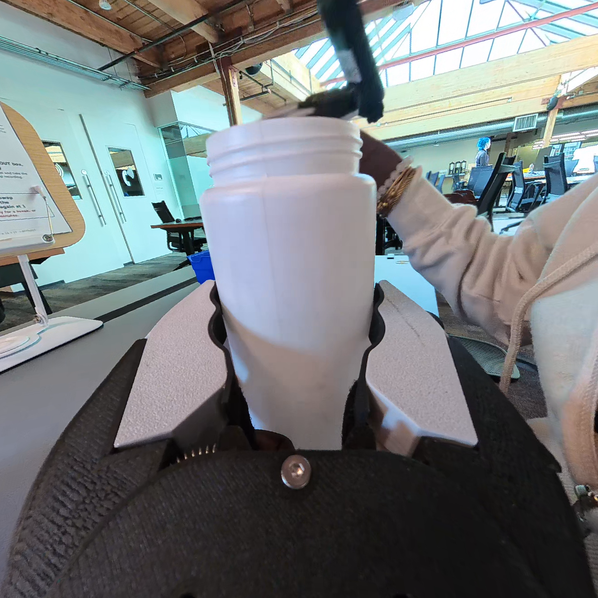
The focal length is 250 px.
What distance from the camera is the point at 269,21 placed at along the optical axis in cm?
360.5

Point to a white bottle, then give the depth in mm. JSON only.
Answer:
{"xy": [291, 226], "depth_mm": 78}

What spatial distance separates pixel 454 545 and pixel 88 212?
17.973 ft

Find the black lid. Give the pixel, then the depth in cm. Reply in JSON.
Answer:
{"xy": [326, 103], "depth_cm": 28.3}

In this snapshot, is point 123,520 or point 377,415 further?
point 377,415

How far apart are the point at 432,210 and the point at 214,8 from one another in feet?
17.603

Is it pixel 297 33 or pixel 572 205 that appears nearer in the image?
pixel 572 205

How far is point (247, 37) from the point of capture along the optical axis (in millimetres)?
3638

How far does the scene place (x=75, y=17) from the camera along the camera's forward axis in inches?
128.63

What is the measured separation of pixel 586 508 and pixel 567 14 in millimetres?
6885

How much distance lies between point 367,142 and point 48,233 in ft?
1.699

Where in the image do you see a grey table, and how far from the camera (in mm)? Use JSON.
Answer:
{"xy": [64, 404], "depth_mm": 270}

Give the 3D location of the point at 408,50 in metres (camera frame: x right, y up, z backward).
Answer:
(2.147, 4.858, -4.907)

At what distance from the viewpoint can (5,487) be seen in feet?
0.620

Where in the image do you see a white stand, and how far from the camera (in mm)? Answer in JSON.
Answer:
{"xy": [34, 293], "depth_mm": 438}

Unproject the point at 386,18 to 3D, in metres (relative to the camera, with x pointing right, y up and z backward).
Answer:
(1.397, 4.468, -3.997)

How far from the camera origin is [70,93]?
3.753 meters

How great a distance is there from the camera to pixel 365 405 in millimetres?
72

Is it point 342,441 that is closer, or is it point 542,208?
point 342,441

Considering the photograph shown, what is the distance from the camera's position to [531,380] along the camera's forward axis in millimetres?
344

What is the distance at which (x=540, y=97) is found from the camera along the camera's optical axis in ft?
16.266
